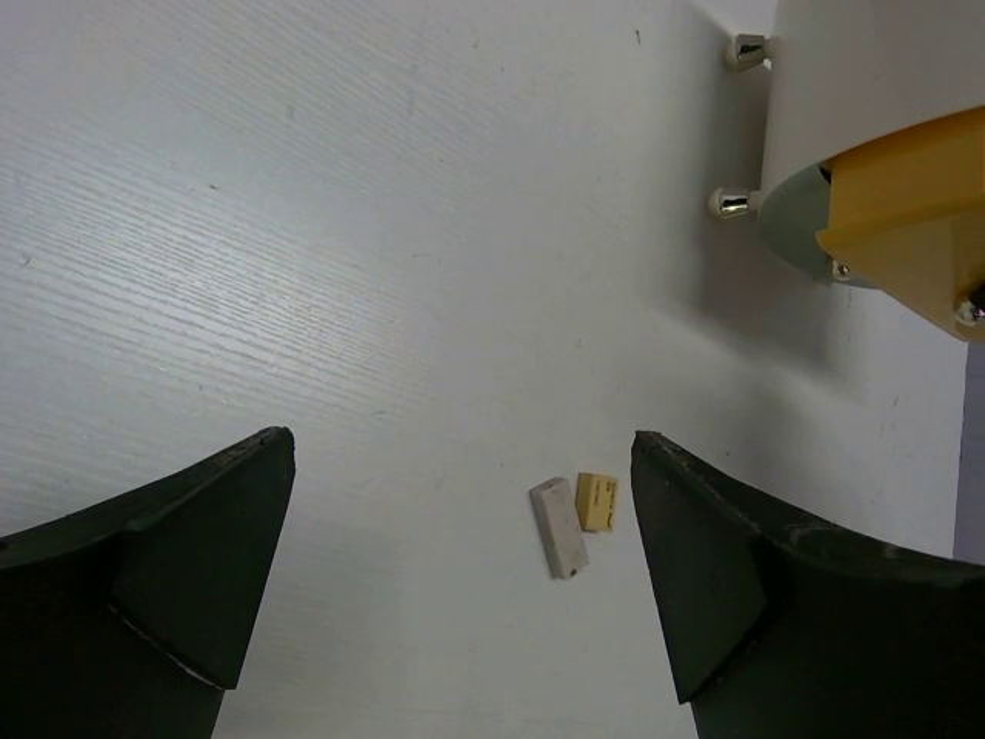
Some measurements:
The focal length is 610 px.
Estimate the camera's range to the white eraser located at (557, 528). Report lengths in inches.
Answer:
13.2
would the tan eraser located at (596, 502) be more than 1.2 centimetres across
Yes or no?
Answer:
Yes.
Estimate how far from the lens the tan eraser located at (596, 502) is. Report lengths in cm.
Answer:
35.2
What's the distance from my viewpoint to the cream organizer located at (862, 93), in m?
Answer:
0.334
